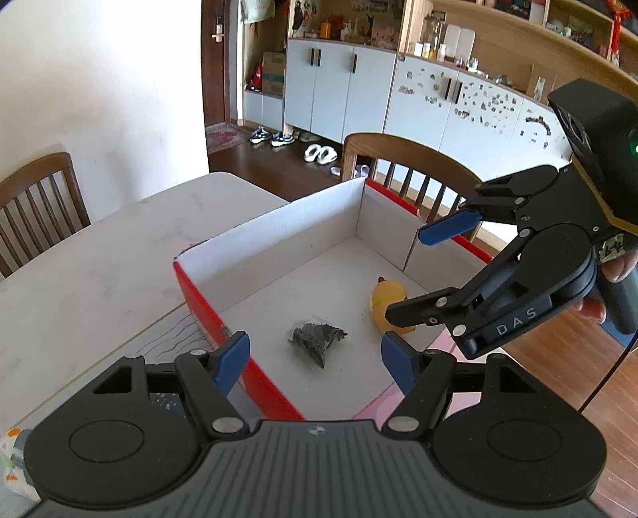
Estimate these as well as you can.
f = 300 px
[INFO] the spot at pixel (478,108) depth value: 133cm
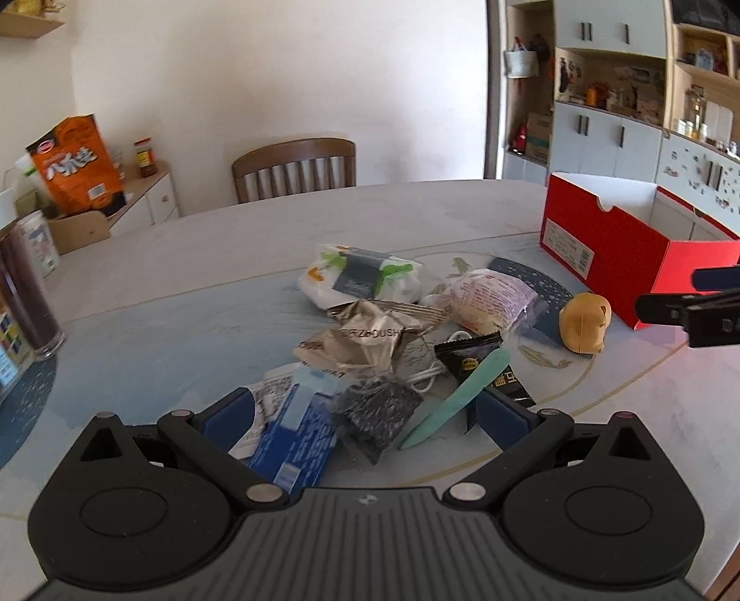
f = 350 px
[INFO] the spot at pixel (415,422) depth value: 23cm
